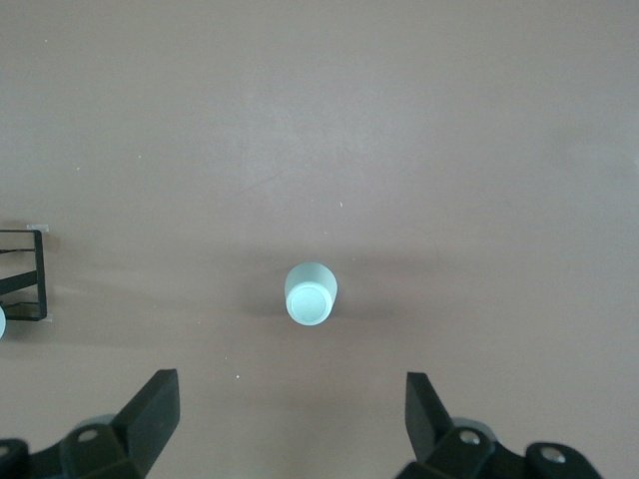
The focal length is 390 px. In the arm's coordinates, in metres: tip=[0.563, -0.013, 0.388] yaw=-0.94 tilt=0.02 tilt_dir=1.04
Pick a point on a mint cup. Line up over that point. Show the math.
Mint cup: pixel (312, 283)
Spot straight below the gripper: (313, 254)
Gap right in the picture ≈ -0.001 m
Gap up in the picture ≈ -0.025 m
Picture right, in the arm's axes = (cos(yaw), sin(yaw)) = (cos(-0.94), sin(-0.94)) = (0.590, -0.808)
Picture up, in the arm's axes = (-sin(yaw), cos(yaw)) = (0.808, 0.590)
Move = gap right * picture right + gap up * picture up = -0.001 * (0.590, -0.808) + (-0.025) * (0.808, 0.590) = (-0.021, -0.014) m
New position = tip + move = (0.563, -0.013) + (-0.021, -0.014) = (0.542, -0.027) m
Distance to move = sqrt((-0.021)^2 + (-0.014)^2) = 0.025 m
Lined up before the move (within 0.02 m)? 0.025 >= 0.02, so no
